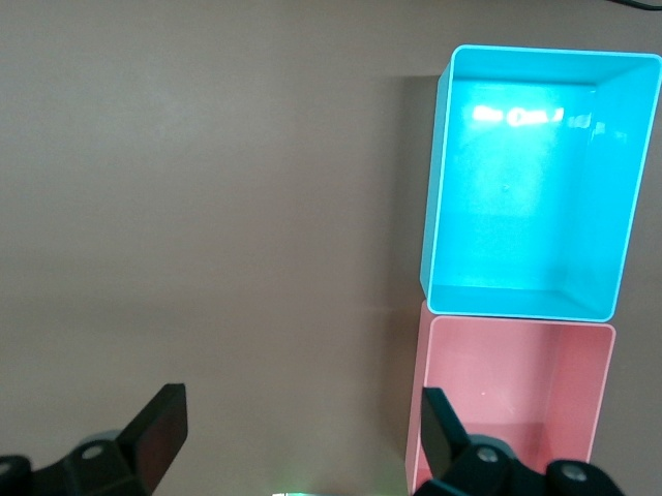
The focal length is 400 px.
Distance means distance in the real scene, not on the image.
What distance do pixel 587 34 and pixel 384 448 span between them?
0.69 meters

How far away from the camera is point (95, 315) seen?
2.039 ft

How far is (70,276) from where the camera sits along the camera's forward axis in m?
0.61

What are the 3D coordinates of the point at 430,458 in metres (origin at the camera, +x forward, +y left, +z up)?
(0.132, -0.032, -0.070)

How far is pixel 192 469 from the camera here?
2.215 ft

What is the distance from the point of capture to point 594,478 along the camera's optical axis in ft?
0.30

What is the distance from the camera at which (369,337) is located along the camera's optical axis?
2.046 feet

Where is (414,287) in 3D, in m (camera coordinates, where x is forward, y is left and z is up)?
(0.606, -0.122, -0.058)

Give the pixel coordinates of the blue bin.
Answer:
(440, 207)

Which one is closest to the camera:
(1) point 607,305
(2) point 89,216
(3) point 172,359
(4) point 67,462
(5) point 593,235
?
(4) point 67,462

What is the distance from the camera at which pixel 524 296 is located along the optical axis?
0.58 metres

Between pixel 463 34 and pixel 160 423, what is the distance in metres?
0.58

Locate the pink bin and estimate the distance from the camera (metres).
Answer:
(517, 342), 0.621 metres

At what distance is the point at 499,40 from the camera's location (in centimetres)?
53.6

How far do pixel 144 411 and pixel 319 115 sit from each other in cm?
49.6

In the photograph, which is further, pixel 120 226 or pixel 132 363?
pixel 132 363

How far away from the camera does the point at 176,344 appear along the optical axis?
630mm

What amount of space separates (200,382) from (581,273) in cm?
60.0
